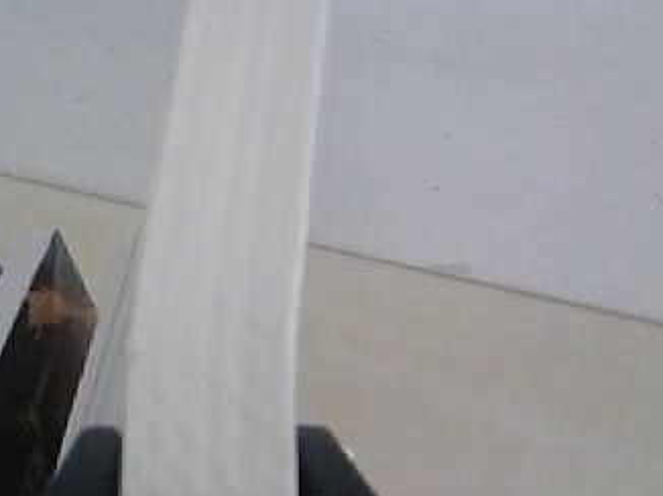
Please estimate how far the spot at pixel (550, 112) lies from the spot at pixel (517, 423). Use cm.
It's about 15.3cm.
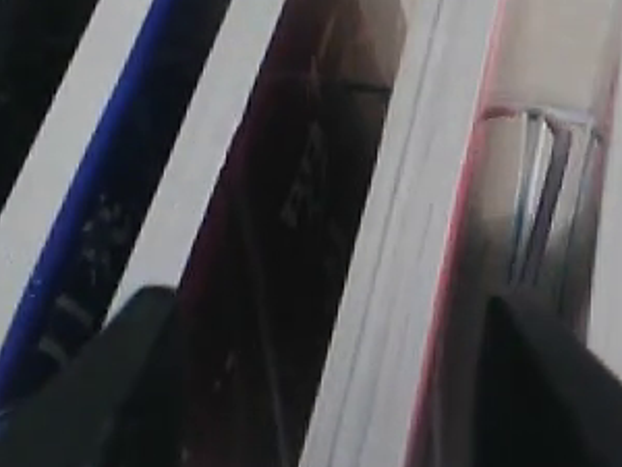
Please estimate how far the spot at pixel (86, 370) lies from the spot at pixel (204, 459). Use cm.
It's about 11.8cm.
